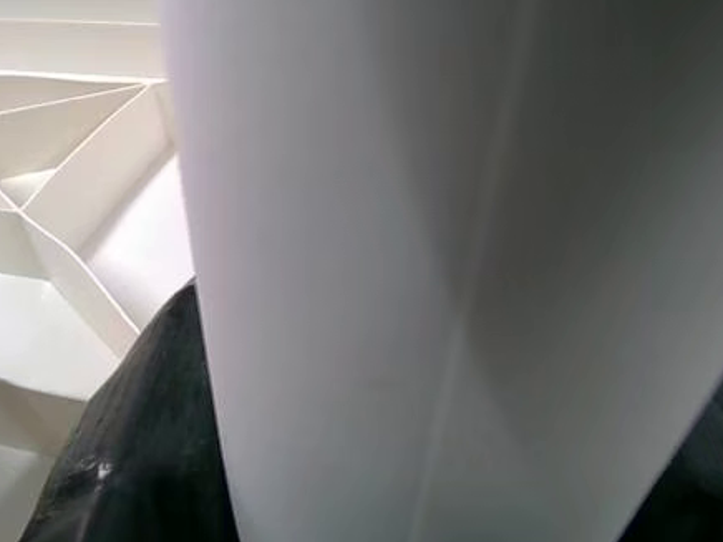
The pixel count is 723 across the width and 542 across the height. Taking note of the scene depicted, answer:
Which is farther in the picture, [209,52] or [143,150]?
[143,150]

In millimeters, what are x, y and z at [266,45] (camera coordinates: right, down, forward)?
(-7, -17, 49)

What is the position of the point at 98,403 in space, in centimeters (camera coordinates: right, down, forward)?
(-2.5, 1.3, 6.3)

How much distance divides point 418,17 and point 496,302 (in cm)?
2.4

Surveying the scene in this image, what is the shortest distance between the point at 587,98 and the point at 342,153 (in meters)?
0.018

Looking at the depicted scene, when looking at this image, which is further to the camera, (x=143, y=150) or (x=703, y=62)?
(x=143, y=150)

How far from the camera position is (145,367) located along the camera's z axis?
0.064m

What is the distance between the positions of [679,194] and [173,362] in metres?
0.047

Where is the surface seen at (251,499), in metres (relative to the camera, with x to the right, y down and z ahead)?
(-0.010, 0.021, 0.063)

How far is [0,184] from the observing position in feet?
1.003

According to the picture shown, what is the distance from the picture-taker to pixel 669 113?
0.047 meters

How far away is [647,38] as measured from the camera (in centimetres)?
4.4

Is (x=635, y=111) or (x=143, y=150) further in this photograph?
(x=143, y=150)

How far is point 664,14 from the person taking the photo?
43 mm

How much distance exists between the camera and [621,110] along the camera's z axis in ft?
0.154

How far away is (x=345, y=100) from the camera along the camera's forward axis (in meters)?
0.049

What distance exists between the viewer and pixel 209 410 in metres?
0.062

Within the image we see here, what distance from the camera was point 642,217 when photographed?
0.052 m

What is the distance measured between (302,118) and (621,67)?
23mm
